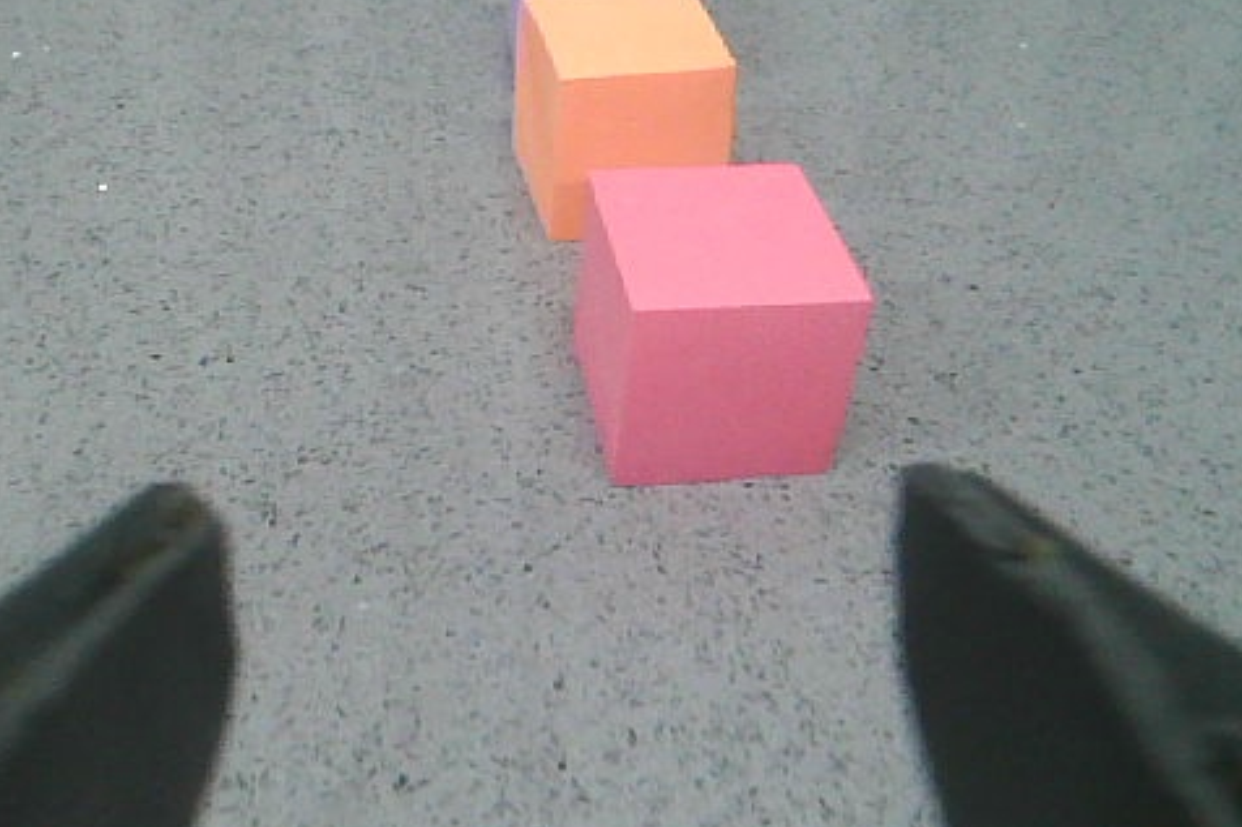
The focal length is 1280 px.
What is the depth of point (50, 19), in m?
0.528
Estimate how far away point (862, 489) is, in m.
0.342
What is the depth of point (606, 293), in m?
0.330
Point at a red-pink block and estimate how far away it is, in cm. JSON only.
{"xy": [724, 298], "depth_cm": 30.5}
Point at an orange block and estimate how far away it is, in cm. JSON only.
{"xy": [624, 69], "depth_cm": 39.4}
